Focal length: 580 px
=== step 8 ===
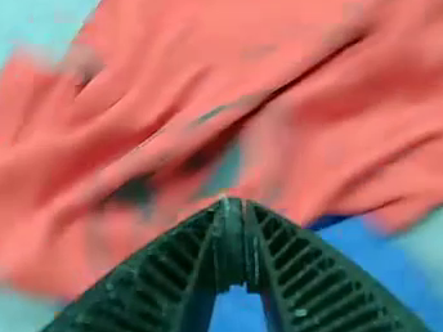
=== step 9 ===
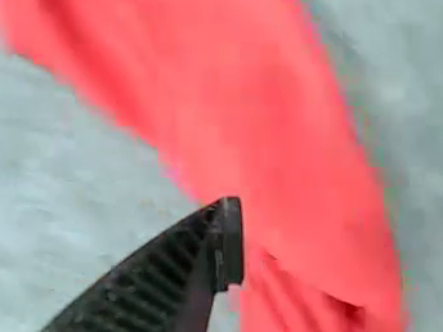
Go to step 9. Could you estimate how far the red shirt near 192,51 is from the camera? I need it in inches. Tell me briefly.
Roughly 11.4 inches.

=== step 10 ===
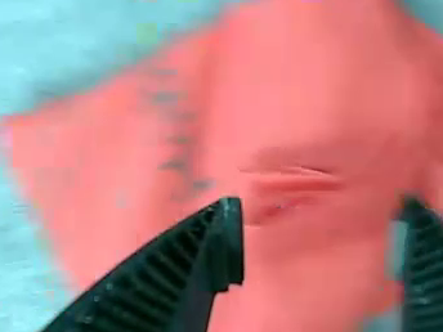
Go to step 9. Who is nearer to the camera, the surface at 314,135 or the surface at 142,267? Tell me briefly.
The surface at 142,267.

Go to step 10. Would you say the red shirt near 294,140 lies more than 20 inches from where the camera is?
no

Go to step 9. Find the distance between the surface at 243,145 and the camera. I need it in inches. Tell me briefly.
Roughly 11.5 inches from the viewpoint.

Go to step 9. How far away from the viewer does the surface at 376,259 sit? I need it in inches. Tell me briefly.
Close to 11.7 inches.

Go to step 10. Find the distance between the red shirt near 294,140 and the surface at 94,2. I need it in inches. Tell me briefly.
Roughly 3.8 inches.

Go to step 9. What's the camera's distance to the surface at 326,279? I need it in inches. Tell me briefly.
Its depth is about 11.4 inches.

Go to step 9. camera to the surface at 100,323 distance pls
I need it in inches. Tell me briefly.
Roughly 3.7 inches from the viewpoint.

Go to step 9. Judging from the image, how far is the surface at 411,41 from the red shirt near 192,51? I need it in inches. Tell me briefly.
Around 4.4 inches.

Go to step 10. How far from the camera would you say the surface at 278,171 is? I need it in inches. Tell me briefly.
Depth: 8.6 inches.

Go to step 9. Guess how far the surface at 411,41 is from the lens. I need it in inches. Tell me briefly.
Close to 11.4 inches.

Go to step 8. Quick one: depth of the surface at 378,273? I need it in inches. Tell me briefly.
Close to 10.9 inches.

